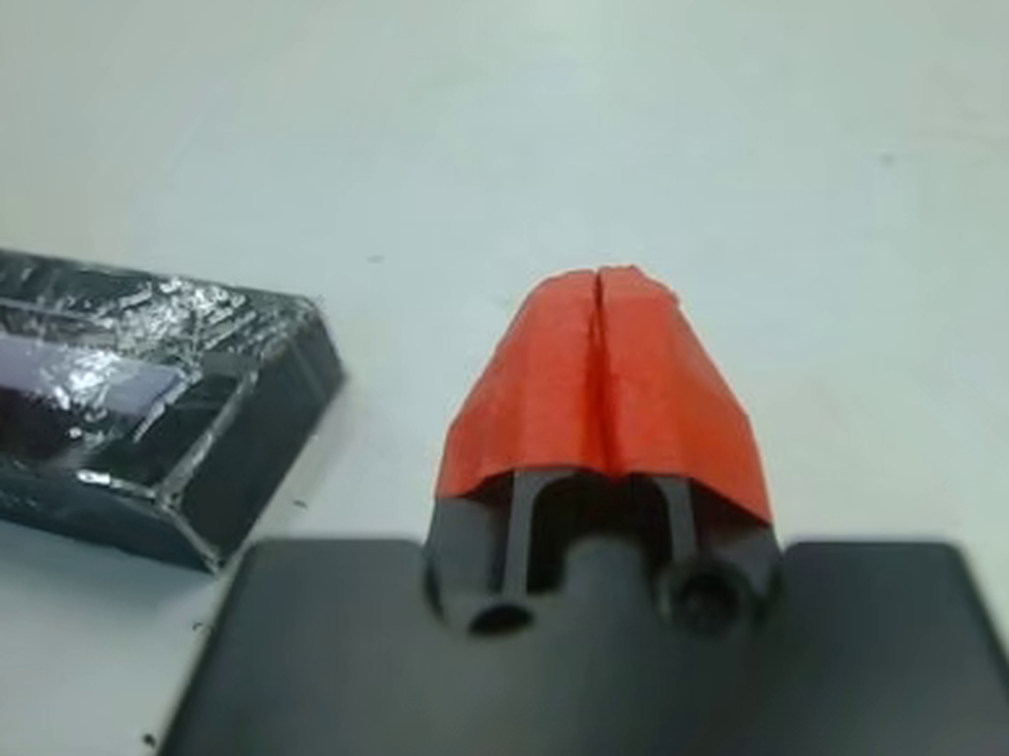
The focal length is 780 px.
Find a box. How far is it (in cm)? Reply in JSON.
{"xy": [131, 413], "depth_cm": 15.2}
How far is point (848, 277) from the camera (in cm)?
19.5
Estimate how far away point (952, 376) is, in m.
0.172
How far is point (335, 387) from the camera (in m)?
0.181
